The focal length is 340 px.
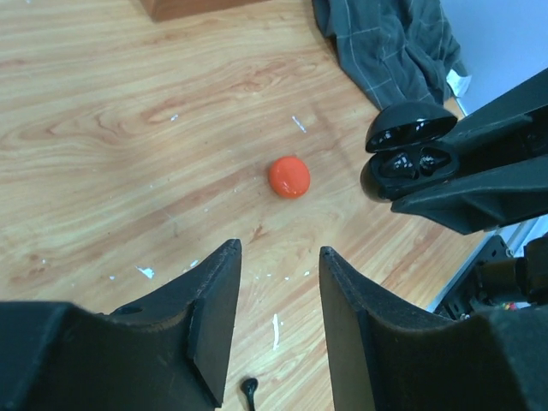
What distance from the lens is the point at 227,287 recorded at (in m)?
0.120

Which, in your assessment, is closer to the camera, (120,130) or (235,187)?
(120,130)

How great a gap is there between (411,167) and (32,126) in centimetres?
30.4

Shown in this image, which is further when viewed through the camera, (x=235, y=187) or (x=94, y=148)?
(x=235, y=187)

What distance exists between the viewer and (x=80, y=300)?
26.4 centimetres

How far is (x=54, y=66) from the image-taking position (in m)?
0.303

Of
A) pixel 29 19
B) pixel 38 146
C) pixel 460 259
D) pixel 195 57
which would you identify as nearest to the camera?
pixel 38 146

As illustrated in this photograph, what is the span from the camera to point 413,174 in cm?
15.8

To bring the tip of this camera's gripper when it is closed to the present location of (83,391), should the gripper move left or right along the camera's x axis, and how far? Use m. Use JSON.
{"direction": "left", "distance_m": 0.023}

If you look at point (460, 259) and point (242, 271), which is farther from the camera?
point (460, 259)

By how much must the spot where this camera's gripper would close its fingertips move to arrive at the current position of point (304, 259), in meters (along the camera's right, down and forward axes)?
(0.029, 0.038, 0.225)

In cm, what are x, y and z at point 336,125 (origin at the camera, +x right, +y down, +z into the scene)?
(7.9, -11.4, 45.9)

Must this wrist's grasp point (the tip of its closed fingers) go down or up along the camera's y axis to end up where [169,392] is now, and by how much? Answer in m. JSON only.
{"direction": "down", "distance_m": 0.019}

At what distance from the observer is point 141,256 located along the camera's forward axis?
295 millimetres

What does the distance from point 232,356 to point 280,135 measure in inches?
9.84

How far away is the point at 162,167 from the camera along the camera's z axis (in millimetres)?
326

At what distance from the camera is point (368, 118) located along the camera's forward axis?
0.494 metres

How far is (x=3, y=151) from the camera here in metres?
0.267

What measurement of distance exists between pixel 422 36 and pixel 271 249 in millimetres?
468

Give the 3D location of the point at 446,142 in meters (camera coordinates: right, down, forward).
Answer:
(0.084, -0.033, 0.167)

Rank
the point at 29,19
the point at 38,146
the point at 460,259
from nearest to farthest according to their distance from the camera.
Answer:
the point at 38,146, the point at 29,19, the point at 460,259

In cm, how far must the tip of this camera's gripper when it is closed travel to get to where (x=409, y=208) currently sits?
7.5

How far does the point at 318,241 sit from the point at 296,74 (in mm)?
228

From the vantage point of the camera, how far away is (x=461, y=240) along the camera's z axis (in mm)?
521

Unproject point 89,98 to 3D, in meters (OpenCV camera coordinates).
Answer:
(-0.178, -0.104, 0.310)

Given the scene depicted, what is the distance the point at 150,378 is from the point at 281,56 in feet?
1.480

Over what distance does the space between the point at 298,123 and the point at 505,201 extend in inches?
10.91
